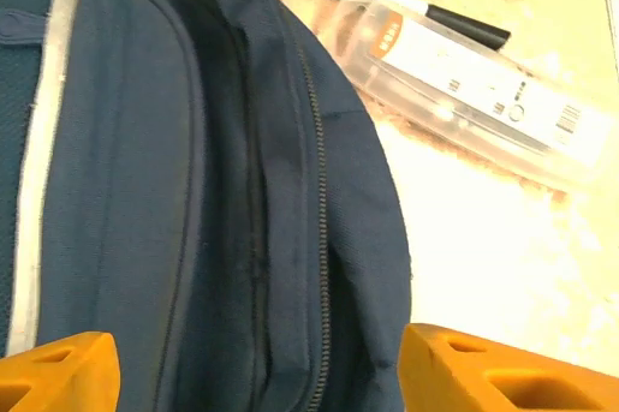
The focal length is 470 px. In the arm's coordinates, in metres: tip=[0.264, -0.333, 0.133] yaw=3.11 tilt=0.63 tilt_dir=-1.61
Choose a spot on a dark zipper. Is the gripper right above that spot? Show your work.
Dark zipper: pixel (322, 278)
Going straight down, the gripper lands at: (259, 319)
Offset right in the picture ~ 0.019 m
Offset up in the picture ~ 0.014 m
Picture right, in the arm's axes = (cos(yaw), sin(yaw)) = (cos(3.11), sin(3.11)) = (-1.000, 0.032)
Picture up, in the arm's axes = (-sin(yaw), cos(yaw)) = (-0.032, -1.000)
Move = offset right * picture right + offset up * picture up = 0.019 * (-1.000, 0.032) + 0.014 * (-0.032, -1.000) = (-0.019, -0.013) m
Target = tip + move = (0.264, -0.333) + (-0.019, -0.013) = (0.245, -0.346) m
Distance to move = sqrt((-0.019)**2 + (-0.013)**2) = 0.023 m
Lined up (within 0.02 m)? 0.023 >= 0.02, so no
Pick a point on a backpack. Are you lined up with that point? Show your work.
Backpack: pixel (119, 148)
Going straight down, the gripper lands at: (259, 319)
Offset right in the picture ~ -0.049 m
Offset up in the picture ~ 0.057 m
Picture right, in the arm's axes = (cos(yaw), sin(yaw)) = (cos(3.11), sin(3.11)) = (-1.000, 0.032)
Picture up, in the arm's axes = (-sin(yaw), cos(yaw)) = (-0.032, -1.000)
Move = offset right * picture right + offset up * picture up = -0.049 * (-1.000, 0.032) + 0.057 * (-0.032, -1.000) = (0.047, -0.059) m
Target = tip + move = (0.264, -0.333) + (0.047, -0.059) = (0.311, -0.392) m
Distance to move = sqrt(0.047**2 + (-0.059)**2) = 0.075 m
Lined up (within 0.02 m)? 0.075 >= 0.02, so no
